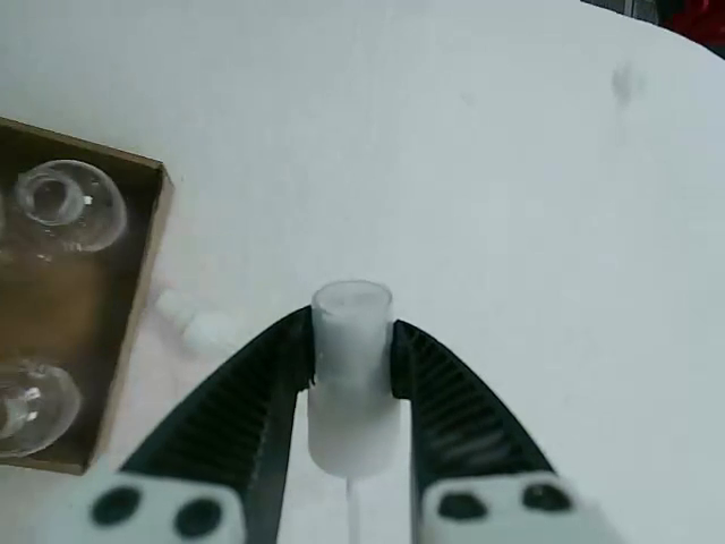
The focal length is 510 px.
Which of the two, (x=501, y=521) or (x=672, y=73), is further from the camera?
(x=672, y=73)

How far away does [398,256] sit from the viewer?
34.4 centimetres

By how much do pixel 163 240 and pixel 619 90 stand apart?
0.36m

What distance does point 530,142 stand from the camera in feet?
1.25

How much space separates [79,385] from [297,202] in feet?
0.53

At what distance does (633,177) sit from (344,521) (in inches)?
12.99

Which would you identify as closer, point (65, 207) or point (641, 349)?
point (65, 207)

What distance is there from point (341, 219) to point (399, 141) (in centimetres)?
7.1

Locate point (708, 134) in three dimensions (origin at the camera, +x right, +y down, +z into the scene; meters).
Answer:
(0.283, -0.116, 0.428)

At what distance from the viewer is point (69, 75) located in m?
0.30

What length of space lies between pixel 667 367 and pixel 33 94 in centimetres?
46.1

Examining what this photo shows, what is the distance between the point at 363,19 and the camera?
357 millimetres

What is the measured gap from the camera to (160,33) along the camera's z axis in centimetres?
31.8

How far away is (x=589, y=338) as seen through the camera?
1.227ft

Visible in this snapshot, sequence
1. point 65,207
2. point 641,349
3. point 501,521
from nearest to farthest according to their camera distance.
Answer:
point 501,521 < point 65,207 < point 641,349

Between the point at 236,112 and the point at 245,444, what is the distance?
277mm

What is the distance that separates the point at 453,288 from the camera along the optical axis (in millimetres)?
352

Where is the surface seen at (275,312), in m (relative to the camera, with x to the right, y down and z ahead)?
(-0.059, 0.025, 0.317)

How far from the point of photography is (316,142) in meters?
0.34

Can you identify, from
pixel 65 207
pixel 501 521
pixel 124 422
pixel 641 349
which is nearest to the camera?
pixel 501 521

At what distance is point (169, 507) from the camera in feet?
0.25

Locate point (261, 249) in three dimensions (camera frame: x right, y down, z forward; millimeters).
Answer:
(-69, -14, 320)
